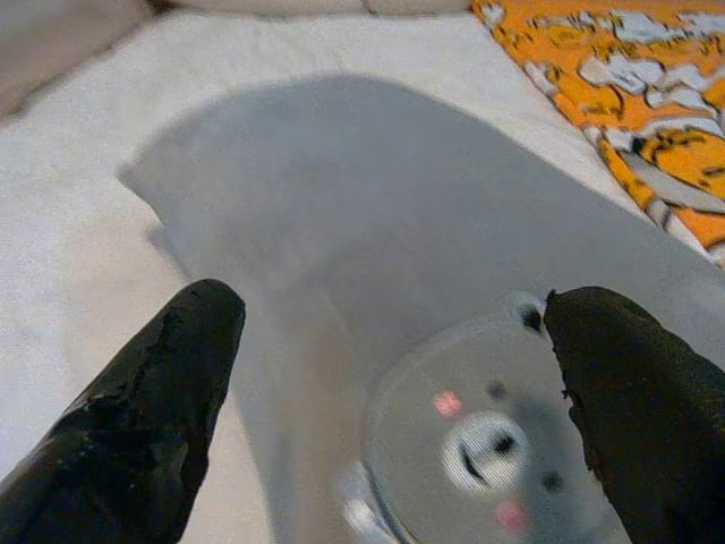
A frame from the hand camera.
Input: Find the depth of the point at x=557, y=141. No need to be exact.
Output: 0.55 m
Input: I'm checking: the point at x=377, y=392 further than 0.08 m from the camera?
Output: Yes
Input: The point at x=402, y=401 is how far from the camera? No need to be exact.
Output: 0.15 m
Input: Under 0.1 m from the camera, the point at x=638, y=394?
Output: Yes
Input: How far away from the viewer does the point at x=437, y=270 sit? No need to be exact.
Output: 0.19 m
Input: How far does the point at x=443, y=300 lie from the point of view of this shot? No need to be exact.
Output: 0.18 m
